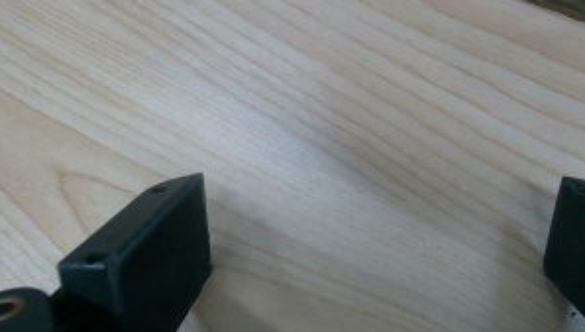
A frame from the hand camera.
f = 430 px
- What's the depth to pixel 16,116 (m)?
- Its depth is about 0.131 m.
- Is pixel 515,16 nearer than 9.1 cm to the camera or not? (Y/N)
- N
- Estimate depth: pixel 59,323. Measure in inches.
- Somewhere near 2.5 in.
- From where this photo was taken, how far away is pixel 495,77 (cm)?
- Its depth is about 12.3 cm.
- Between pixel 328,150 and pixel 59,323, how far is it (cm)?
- About 7.2 cm.
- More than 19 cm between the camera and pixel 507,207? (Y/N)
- N
